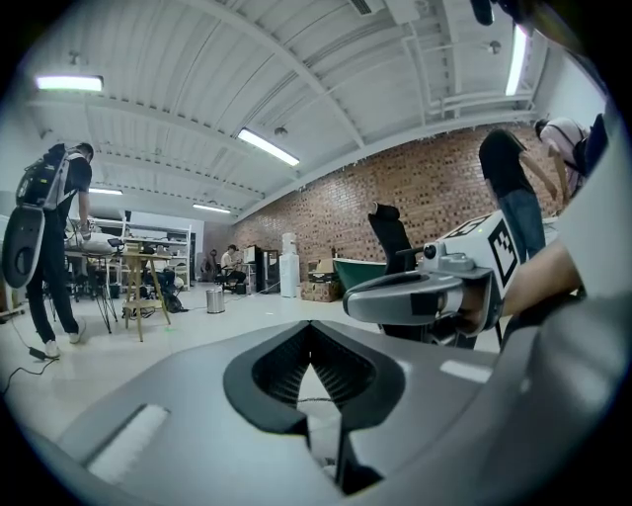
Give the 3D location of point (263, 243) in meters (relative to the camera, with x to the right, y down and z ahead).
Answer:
(-1.349, -0.206, 4.072)

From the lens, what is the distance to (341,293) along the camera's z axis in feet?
8.01

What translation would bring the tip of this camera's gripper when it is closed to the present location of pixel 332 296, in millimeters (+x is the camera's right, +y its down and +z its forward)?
(324, 673, 2164)

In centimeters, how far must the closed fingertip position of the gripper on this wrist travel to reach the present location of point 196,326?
175.5

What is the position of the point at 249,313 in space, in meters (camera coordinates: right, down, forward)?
(-0.797, 0.812, 1.760)

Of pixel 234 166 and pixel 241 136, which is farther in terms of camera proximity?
pixel 234 166

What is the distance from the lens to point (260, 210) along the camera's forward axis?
14.340 feet

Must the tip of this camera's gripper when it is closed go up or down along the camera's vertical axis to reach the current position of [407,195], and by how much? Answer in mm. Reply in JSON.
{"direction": "up", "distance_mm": 896}

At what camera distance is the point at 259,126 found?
200.6 centimetres

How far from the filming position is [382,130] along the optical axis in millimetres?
2143

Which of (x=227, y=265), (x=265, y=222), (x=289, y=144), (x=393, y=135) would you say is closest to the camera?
(x=393, y=135)

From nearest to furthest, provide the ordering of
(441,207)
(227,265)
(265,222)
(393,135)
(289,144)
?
(441,207) → (393,135) → (289,144) → (227,265) → (265,222)

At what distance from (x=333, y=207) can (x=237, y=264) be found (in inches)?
108.60

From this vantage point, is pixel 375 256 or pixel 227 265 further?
pixel 227 265

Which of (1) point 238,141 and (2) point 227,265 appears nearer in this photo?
(1) point 238,141

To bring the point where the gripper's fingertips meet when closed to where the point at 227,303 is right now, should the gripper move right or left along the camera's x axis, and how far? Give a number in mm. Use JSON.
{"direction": "left", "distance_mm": 1434}

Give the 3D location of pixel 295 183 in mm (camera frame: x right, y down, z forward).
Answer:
(-376, -1652, 3441)

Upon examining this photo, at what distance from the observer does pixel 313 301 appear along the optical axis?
91.74 inches

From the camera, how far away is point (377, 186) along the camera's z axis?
7.381 ft

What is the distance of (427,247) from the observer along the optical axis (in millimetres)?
152

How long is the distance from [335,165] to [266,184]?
2.04 m

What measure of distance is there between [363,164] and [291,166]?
1.62m

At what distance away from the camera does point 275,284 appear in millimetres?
3326

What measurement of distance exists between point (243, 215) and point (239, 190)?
138.2 centimetres

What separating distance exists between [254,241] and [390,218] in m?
3.98

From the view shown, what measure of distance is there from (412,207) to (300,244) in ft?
7.24

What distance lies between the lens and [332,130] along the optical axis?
7.217 feet
